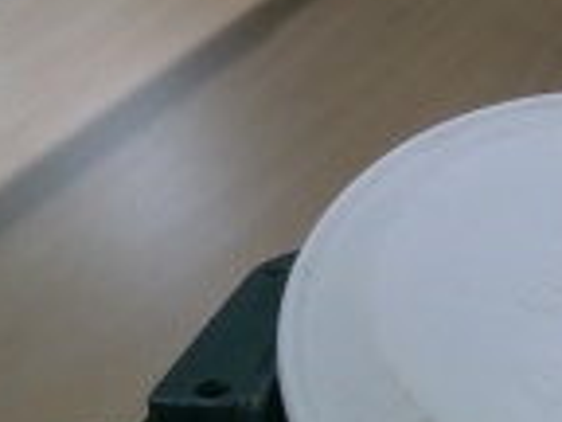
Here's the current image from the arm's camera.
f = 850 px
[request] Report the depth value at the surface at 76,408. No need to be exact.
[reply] Around 29 cm
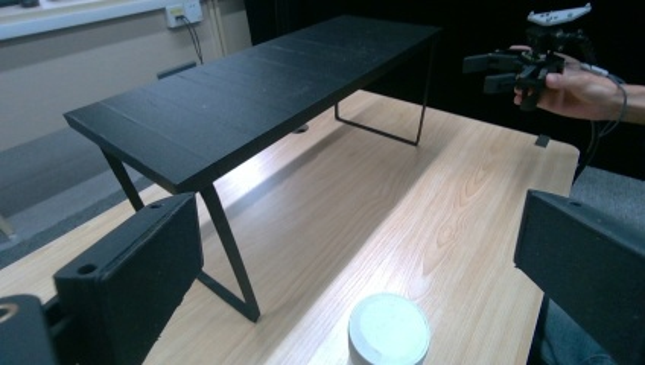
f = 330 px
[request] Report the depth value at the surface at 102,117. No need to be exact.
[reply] Around 30 cm
